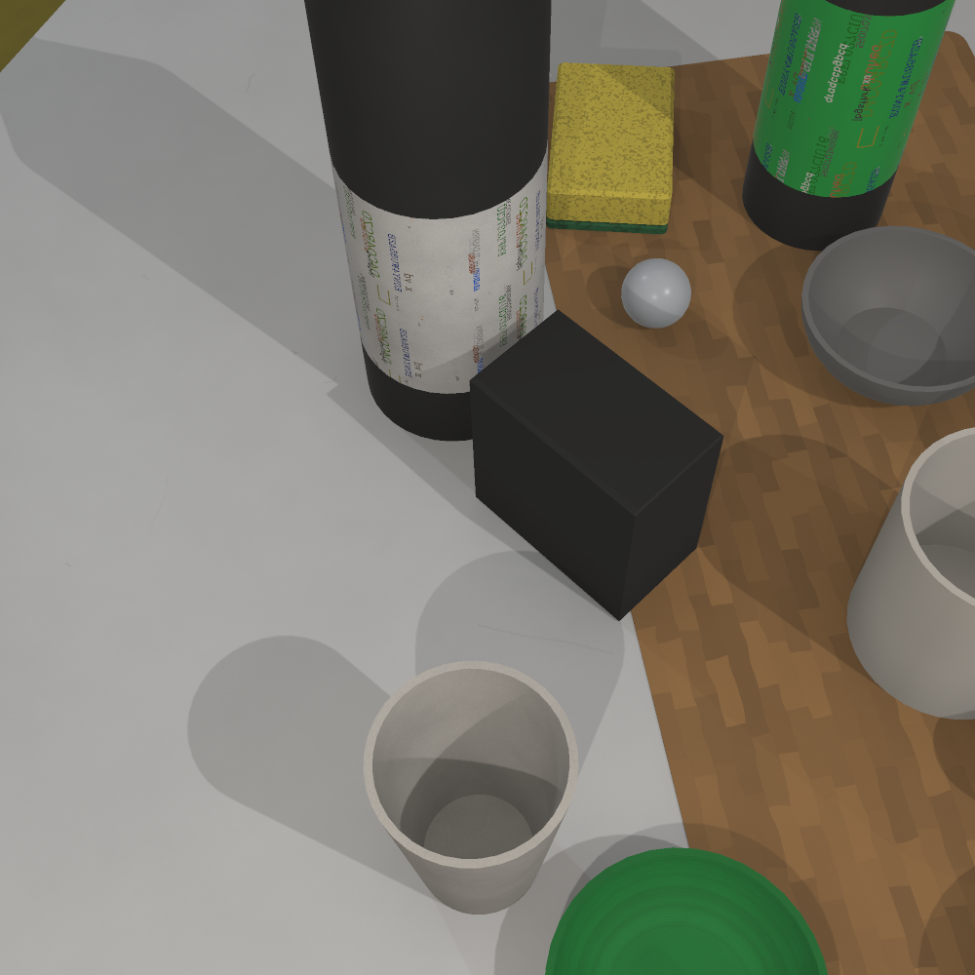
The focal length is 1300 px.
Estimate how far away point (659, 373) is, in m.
0.65
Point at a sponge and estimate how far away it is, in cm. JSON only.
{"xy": [611, 148], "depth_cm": 69.0}
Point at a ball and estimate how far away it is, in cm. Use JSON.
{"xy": [656, 292], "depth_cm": 63.6}
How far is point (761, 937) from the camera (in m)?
0.50
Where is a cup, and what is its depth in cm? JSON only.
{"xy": [472, 780], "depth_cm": 52.5}
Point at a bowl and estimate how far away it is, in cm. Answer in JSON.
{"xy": [894, 314], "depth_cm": 66.0}
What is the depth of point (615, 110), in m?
0.70
